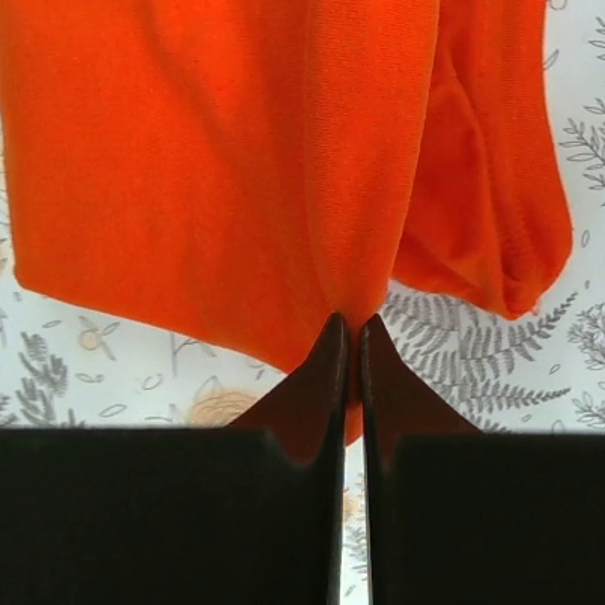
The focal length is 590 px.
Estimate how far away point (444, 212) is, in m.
0.23
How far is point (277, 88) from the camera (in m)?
0.17
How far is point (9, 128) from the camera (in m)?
0.20
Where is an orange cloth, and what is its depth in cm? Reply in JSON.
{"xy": [273, 97], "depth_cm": 17.3}
